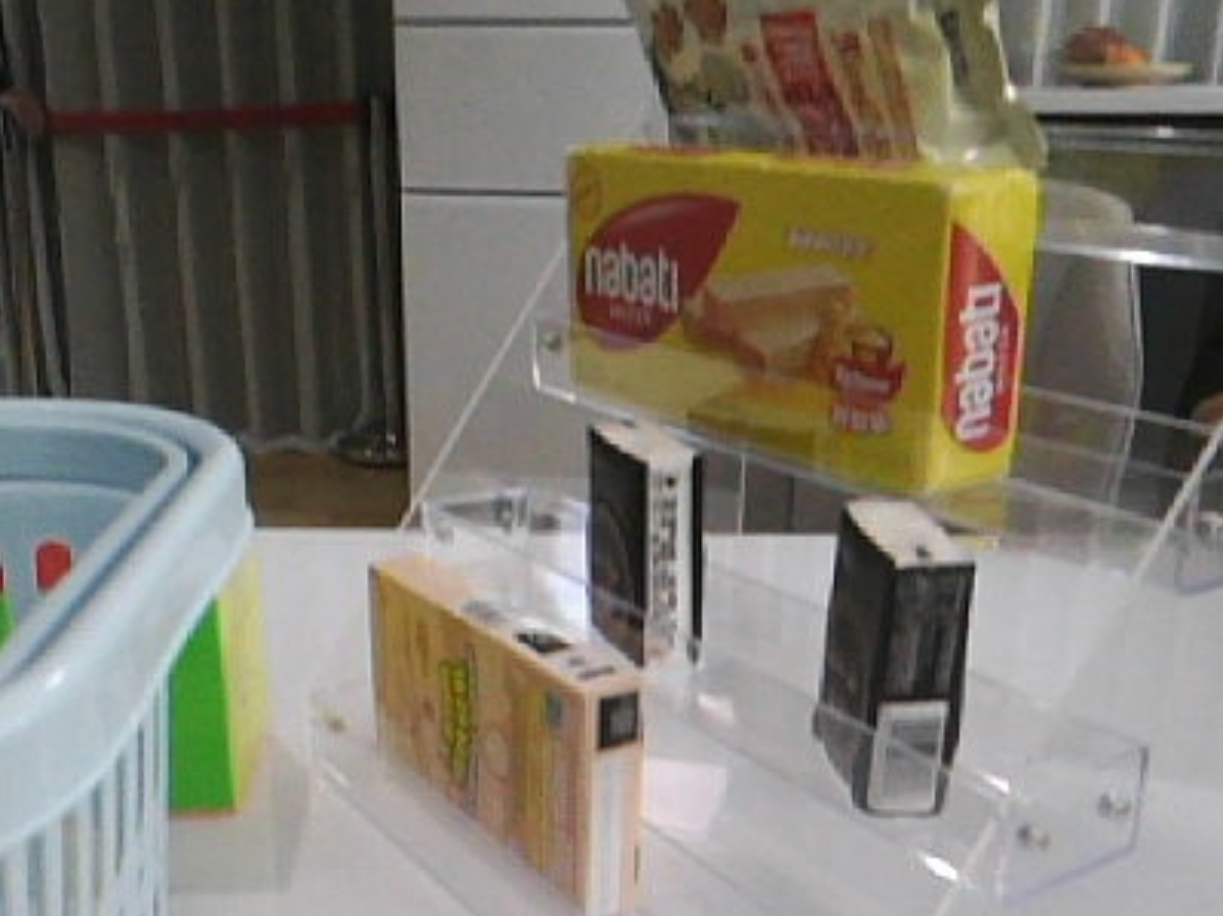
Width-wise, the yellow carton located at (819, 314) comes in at 9 cm.
